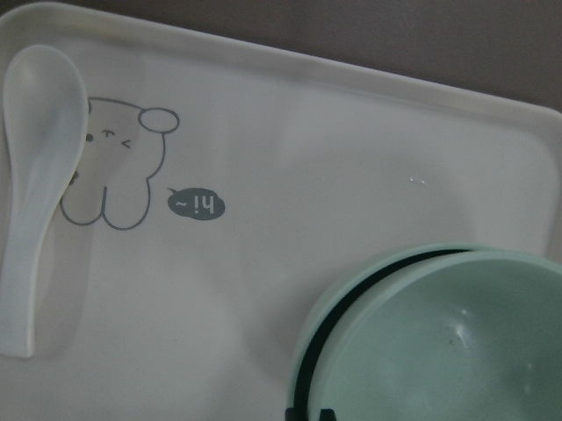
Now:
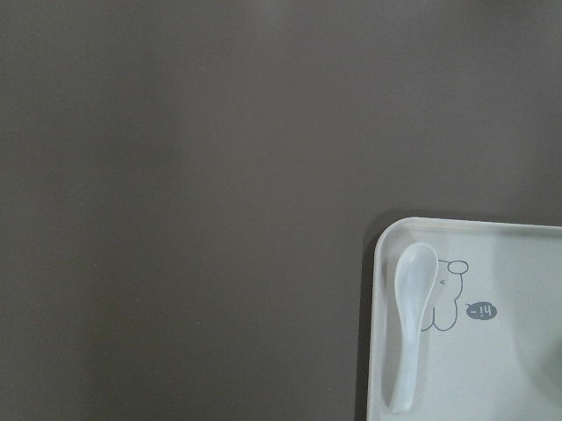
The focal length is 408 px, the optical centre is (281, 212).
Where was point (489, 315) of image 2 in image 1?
[210, 212]
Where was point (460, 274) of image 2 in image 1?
[162, 135]
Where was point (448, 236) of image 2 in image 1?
[145, 59]
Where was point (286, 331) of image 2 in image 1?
out of view
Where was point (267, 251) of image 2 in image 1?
out of view
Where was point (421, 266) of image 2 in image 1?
[55, 97]
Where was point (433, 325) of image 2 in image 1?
[101, 218]
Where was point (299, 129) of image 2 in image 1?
out of view
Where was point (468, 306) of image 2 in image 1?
[172, 193]
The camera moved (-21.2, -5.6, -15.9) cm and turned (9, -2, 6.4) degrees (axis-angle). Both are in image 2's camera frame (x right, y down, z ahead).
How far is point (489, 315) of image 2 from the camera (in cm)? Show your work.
In image 1: (210, 212)
Lens distortion: small
With the camera's turn undone = (210, 212) rotated by (-9, 2, -6.4) degrees = (228, 284)
Disparity in x = 228 - 489 = -261 px
Pixels from centre = 228 - 281 = -53 px
Depth = (focal length · move right - pixels from centre · move ahead) / disparity = (408 · (-21.2) - (-53) · (-15.9)) / (-261) = (-8649.6 - 842.7) / (-261) = -9492.3 / (-261) = 36.4 cm
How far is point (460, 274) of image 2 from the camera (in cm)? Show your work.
In image 1: (162, 135)
Lens distortion: small
With the camera's turn undone = (162, 135) rotated by (-9, 2, -6.4) degrees = (175, 213)
Disparity in x = 175 - 460 = -285 px
Pixels from centre = 175 - 281 = -106 px
Depth = (focal length · move right - pixels from centre · move ahead) / disparity = (408 · (-21.2) - (-106) · (-15.9)) / (-285) = (-8649.6 - 1685.4) / (-285) = -10335 / (-285) = 36.3 cm
